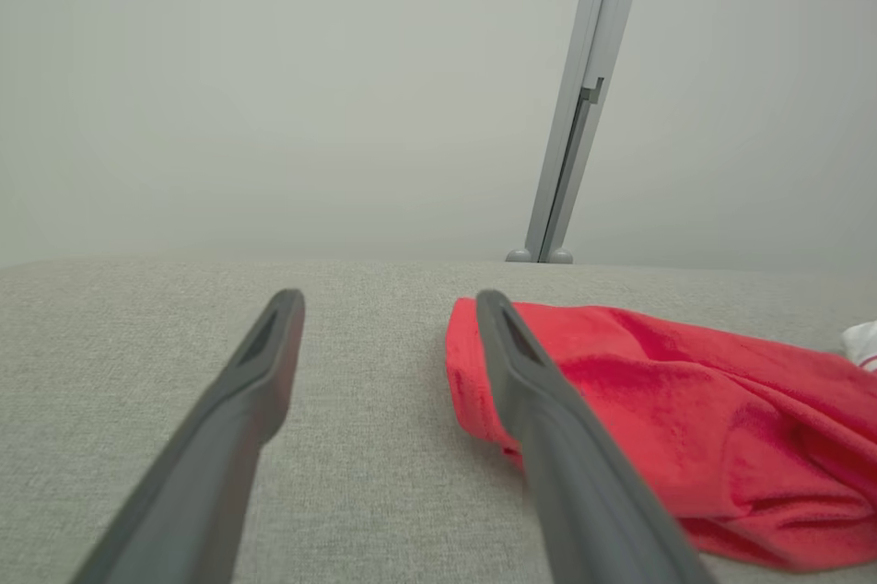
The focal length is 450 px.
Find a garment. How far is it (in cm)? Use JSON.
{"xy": [803, 454], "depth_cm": 18.5}
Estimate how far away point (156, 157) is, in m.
0.63
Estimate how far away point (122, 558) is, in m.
0.05
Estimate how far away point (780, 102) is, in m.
0.62
